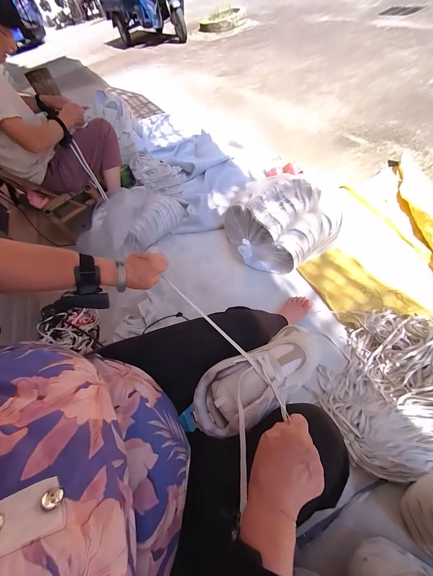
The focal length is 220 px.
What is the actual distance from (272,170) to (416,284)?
888mm

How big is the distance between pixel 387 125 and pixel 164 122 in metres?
1.78

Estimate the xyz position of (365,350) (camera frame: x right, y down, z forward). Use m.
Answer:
(0.491, 0.207, 0.728)

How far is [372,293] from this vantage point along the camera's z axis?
0.84 m

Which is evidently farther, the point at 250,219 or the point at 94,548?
the point at 250,219

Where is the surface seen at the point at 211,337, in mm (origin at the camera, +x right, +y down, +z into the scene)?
(-12, 127, 560)

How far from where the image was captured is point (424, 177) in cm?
122.8

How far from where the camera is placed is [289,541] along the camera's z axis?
0.701 ft

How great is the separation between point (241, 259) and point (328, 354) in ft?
1.71

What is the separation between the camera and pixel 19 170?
0.96 m

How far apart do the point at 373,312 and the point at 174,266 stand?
2.653 feet

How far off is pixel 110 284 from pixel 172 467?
29.6 cm

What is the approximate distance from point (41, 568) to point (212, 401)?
0.29 metres

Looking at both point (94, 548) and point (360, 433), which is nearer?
point (94, 548)

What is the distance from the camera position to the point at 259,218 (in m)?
0.88

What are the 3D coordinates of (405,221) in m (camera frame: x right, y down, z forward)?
(0.883, -0.310, 1.032)

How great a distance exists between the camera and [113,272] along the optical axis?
0.40m

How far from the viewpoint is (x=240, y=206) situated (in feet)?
3.22

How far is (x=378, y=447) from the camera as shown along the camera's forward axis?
55.3 centimetres

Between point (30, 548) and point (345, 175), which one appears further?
point (345, 175)

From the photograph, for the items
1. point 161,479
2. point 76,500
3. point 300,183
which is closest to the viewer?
point 76,500

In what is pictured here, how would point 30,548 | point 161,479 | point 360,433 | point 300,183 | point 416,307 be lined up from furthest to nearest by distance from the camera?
point 300,183 → point 416,307 → point 360,433 → point 161,479 → point 30,548

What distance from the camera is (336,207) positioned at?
1.06m
